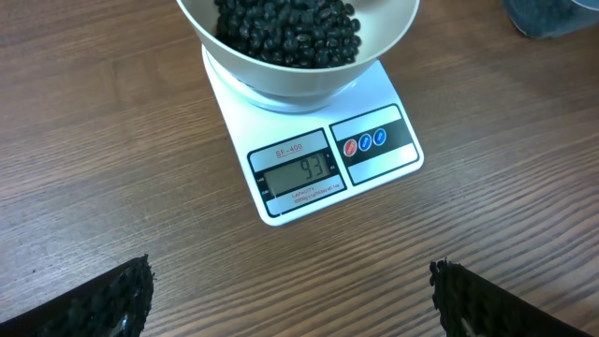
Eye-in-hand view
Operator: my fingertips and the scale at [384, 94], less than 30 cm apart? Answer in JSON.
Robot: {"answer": true}
